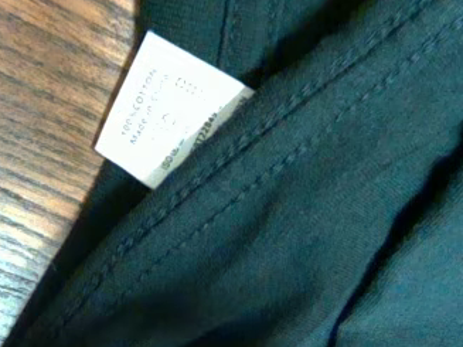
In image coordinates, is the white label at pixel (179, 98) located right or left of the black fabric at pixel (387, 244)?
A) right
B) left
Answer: B
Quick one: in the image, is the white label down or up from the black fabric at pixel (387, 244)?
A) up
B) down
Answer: A
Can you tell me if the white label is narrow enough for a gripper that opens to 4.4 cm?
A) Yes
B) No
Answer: A
